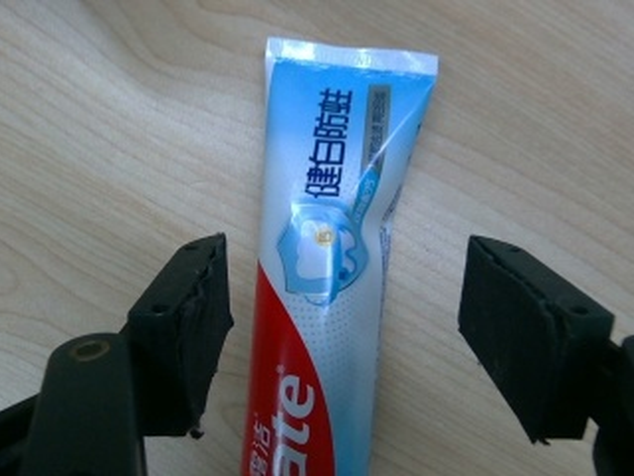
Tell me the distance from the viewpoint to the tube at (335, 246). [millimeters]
123 mm
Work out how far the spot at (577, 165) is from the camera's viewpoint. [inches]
6 in
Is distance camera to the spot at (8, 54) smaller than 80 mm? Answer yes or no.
no
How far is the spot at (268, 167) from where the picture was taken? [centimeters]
13 cm
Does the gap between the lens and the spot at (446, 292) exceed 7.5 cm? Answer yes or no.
yes
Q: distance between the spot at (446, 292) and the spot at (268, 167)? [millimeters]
76 mm
